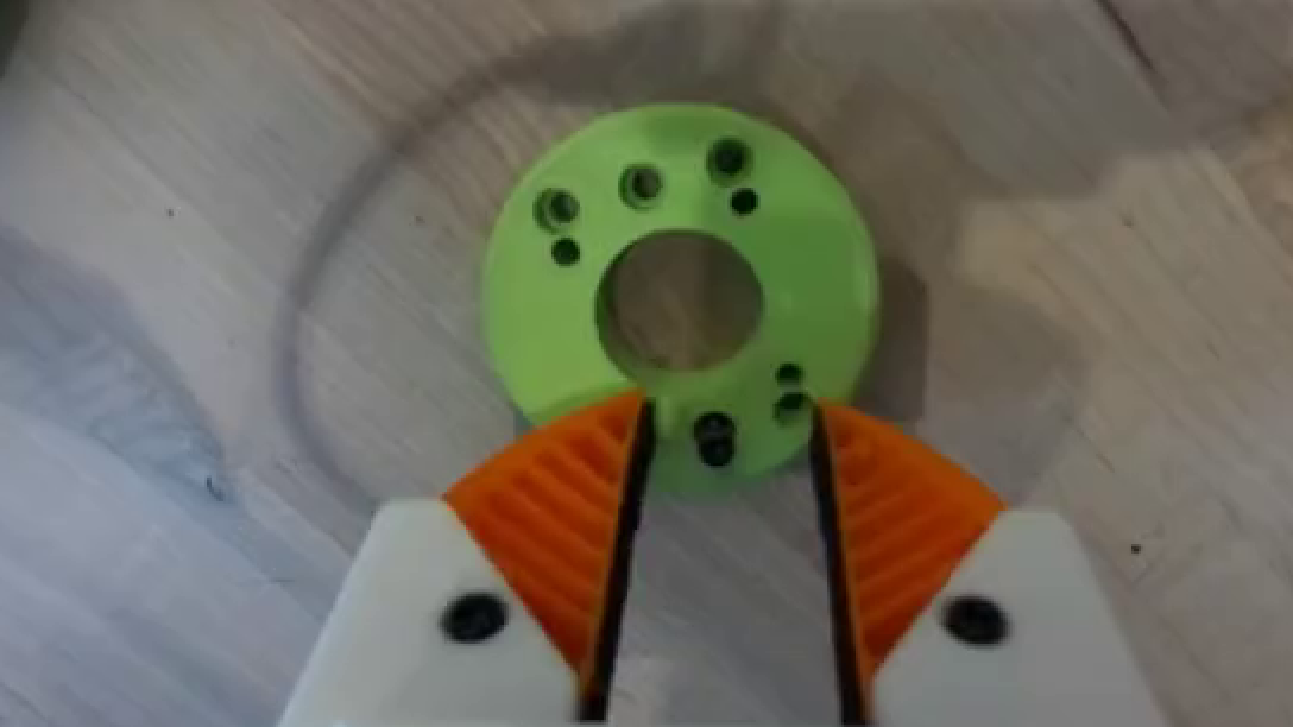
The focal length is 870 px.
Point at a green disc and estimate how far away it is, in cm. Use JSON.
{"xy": [745, 188], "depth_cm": 18.9}
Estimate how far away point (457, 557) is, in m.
0.158
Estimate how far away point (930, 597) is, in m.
0.151
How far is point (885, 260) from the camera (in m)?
0.206
